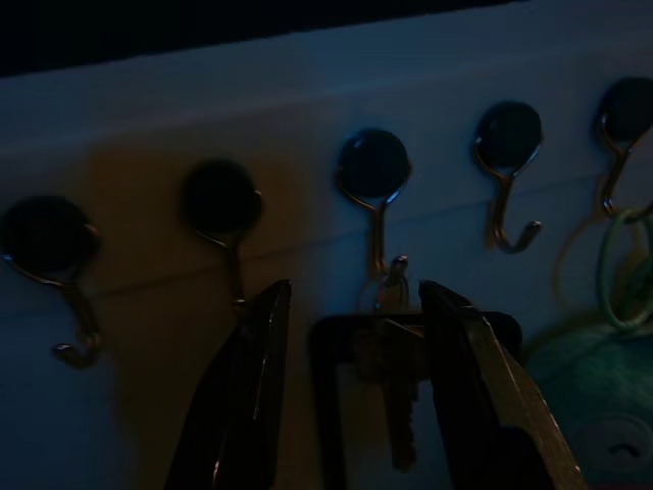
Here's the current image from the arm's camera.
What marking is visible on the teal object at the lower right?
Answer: It bears a short, dark curved line within a paler rounded patch.
Tell me the distance between the camera and point (516, 86). [centimetres] Just the number.
Answer: 12.7
What's the depth of the keys @ (393, 352) in this frame? [centimetres] Just the number.
Answer: 13.4
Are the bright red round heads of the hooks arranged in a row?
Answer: In a row, but dark, not red.
Are the camera and the hooks @ (374, 174) more than 20 cm apart? Answer yes or no.
Answer: No
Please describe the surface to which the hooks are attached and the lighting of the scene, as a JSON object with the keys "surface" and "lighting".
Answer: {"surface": "pale, flat panel or wall", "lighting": "dim"}
Which object lies further away from the lens, point (200, 43) or point (403, 292)?
Answer: point (403, 292)
